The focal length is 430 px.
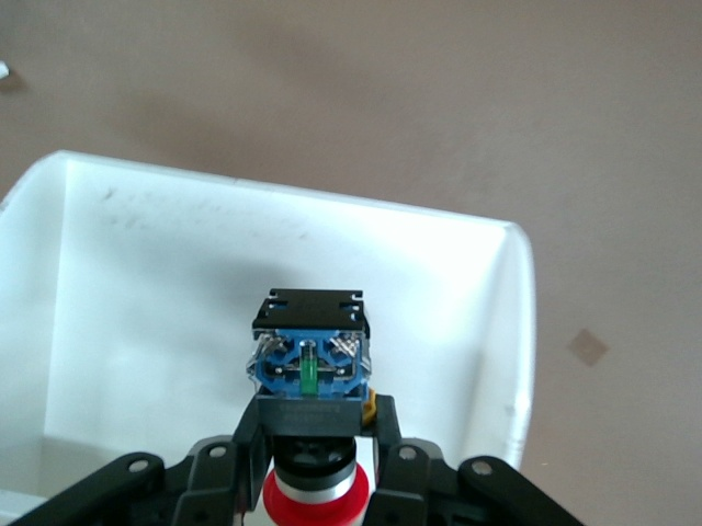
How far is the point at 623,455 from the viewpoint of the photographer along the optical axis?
38.3 centimetres

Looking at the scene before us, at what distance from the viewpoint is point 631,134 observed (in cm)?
35.0

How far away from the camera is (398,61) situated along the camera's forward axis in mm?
355

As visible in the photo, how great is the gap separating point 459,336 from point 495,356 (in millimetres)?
25

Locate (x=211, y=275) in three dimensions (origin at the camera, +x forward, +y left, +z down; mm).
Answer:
(253, 85, 7)

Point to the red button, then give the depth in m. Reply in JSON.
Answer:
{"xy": [312, 362], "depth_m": 0.136}

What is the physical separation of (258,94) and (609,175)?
306 millimetres

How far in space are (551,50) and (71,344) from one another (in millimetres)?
413

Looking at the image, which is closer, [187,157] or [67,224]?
[67,224]

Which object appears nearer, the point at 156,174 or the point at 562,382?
the point at 156,174

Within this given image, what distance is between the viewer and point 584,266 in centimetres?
36.5

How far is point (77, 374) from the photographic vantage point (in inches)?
10.16

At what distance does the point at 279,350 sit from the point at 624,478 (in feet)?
1.33

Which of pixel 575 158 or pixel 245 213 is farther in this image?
pixel 575 158

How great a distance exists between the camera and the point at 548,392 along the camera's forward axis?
0.38 meters

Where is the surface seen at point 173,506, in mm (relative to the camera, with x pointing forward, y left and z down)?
(103, 44, 60)

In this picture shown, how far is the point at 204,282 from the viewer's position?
0.25m

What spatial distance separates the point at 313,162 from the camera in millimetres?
369
